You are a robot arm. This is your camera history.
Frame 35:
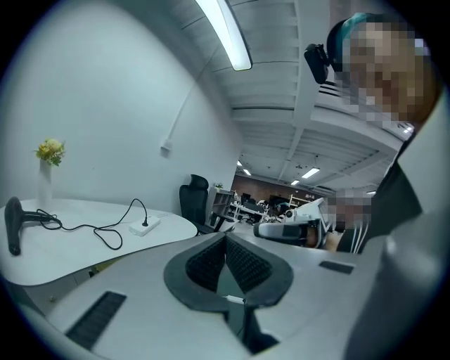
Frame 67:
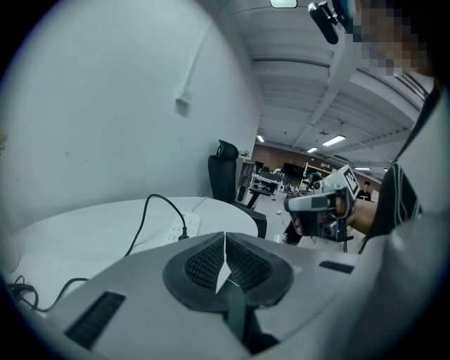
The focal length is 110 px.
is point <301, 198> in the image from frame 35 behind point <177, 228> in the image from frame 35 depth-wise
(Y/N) Y.
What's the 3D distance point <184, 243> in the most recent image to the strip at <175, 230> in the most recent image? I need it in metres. 0.27
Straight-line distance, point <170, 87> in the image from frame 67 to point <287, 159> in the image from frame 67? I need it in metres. 4.69
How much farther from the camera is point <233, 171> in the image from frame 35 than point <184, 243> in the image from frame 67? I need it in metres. 2.51
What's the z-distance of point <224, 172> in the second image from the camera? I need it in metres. 0.97
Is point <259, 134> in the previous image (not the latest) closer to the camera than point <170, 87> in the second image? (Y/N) N.
